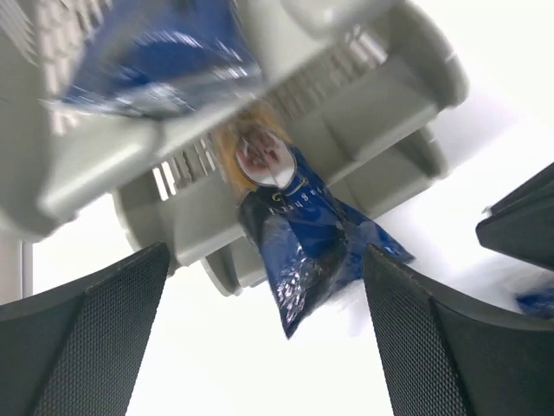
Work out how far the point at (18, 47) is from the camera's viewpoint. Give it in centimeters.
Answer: 22.3
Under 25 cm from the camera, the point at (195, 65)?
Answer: Yes
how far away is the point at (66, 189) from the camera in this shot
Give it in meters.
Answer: 0.153
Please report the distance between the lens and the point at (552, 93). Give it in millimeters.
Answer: 317
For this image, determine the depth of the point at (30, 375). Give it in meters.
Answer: 0.068
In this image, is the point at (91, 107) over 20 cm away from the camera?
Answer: No
